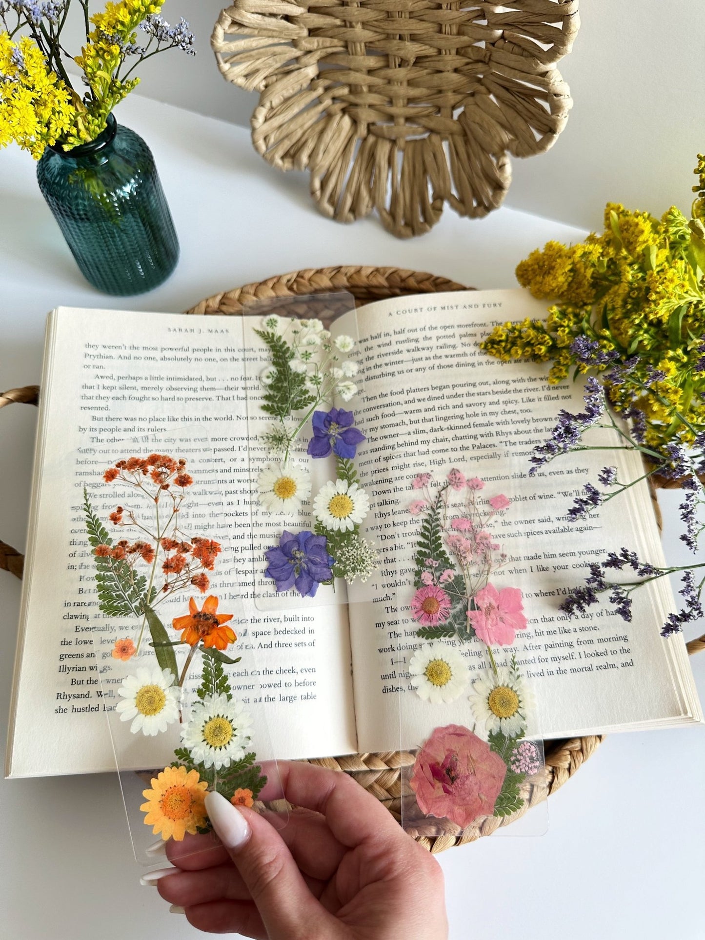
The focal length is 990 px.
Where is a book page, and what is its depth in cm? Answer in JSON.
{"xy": [58, 568], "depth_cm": 39.6}
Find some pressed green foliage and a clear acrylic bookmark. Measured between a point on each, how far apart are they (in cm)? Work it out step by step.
Pressed green foliage: at (114, 574), depth ~ 39.4 cm
Clear acrylic bookmark: at (170, 632), depth ~ 38.5 cm
Offset in the image plane ~ 3.2 cm
Depth offset = 39.4 - 38.5 = 0.9 cm
Straight-line distance = sqrt(offset in the image plane**2 + depth offset**2) = sqrt(3.2**2 + 0.9**2) = 3.3 cm
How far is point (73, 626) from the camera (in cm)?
38.9
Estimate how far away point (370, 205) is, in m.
0.506
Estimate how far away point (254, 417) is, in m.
0.430
